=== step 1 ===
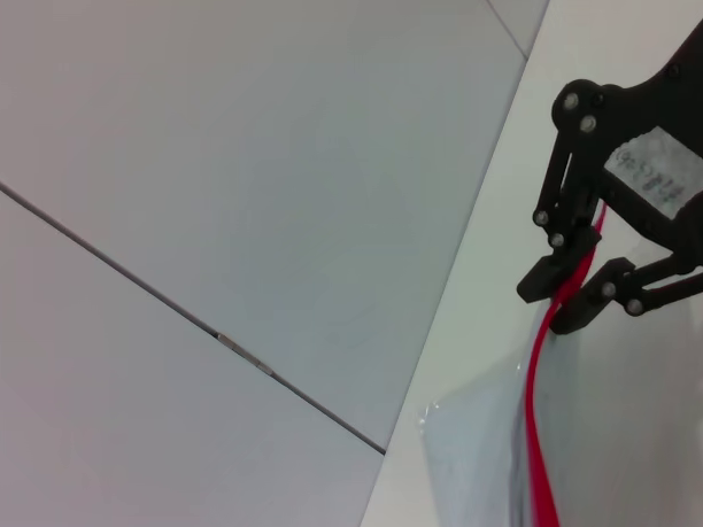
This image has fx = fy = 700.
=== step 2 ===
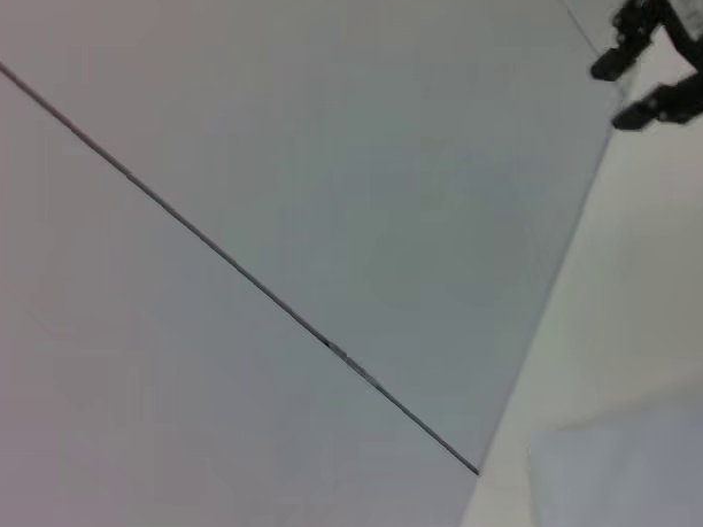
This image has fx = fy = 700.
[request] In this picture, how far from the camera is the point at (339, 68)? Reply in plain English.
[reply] The distance from the camera to the point at (339, 68) is 18.0 inches.
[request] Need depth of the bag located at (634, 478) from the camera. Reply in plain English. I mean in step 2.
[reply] Relative to the camera, the bag located at (634, 478) sits at a depth of 16.8 inches.
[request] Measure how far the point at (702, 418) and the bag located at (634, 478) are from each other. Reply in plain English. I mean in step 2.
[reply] Measured point to point, the point at (702, 418) and the bag located at (634, 478) are 2.1 inches apart.
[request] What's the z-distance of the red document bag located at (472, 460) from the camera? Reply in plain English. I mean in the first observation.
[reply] The distance between the camera and the red document bag located at (472, 460) comes out to 17.2 inches.
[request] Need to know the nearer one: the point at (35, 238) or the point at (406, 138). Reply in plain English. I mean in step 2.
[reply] Between the point at (35, 238) and the point at (406, 138), the lens is nearest to the point at (35, 238).
